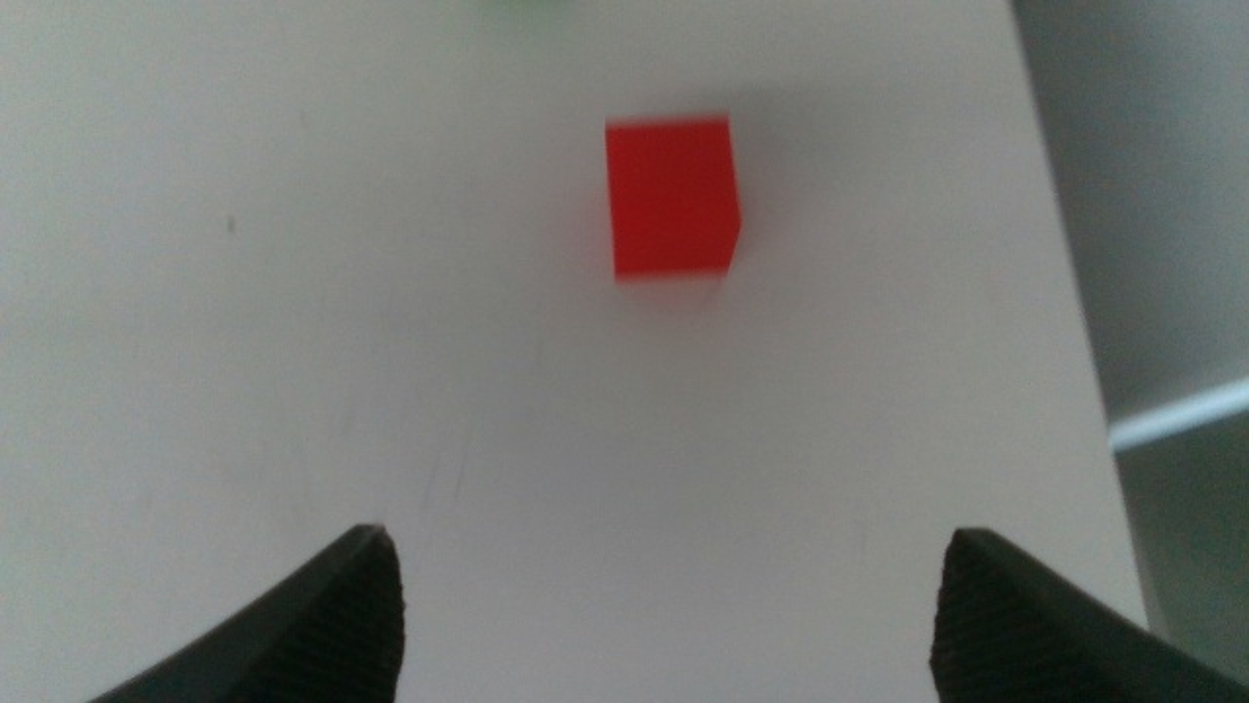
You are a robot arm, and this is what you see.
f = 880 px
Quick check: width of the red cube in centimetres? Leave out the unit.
4.9

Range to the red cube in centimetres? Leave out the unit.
33.7

